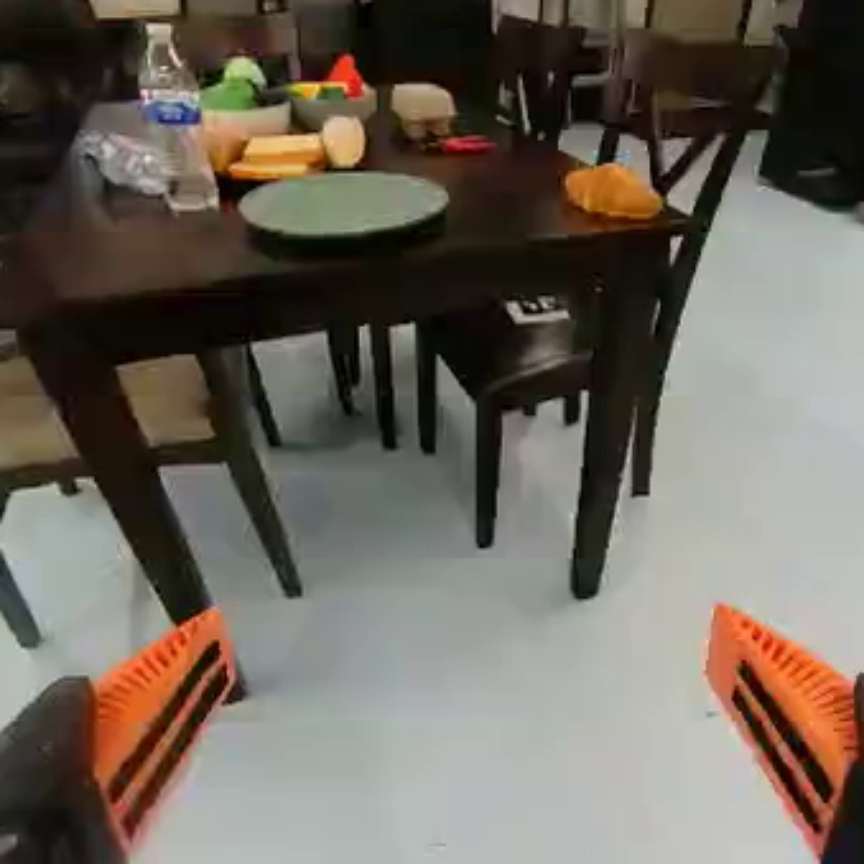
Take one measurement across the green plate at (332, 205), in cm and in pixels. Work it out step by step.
Physical size ~ 24.0 cm
Edges: (240, 205), (447, 205)
Size in the image = 447 - 240 = 207 px
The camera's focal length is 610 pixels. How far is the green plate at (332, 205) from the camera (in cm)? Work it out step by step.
Depth = focal length * physical size / size in the image = 610 * 24.0 / 207 = 70.7 cm
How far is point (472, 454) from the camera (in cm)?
152.7
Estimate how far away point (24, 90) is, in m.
2.588
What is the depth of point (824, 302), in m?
2.263
